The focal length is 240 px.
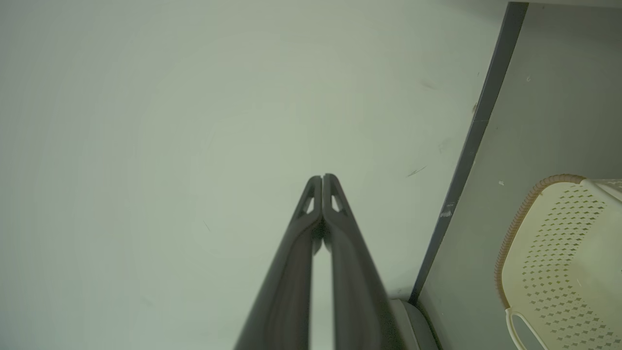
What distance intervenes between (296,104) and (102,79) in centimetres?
33.1

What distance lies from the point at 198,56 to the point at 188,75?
3.6cm

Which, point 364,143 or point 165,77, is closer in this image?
point 165,77

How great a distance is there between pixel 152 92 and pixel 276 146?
0.774 feet

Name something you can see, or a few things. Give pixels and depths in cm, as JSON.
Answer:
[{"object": "basket", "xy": [559, 263], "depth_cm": 39.6}]

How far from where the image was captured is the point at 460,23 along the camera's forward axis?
45.7 cm

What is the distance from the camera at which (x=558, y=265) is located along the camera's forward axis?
1.303 feet

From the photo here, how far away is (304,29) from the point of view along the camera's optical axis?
416 mm

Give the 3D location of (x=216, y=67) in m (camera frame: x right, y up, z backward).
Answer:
(-0.163, 0.183, -0.412)

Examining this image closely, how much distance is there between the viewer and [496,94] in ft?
1.649

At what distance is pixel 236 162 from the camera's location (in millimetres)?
500

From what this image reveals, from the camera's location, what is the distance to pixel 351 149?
0.534 meters

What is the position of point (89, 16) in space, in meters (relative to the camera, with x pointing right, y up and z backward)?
(-0.341, 0.242, -0.348)

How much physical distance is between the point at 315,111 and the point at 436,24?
28.2cm

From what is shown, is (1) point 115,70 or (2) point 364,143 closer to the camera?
(1) point 115,70

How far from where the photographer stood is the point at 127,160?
1.496ft

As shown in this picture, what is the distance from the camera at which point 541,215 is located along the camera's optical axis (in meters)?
0.371
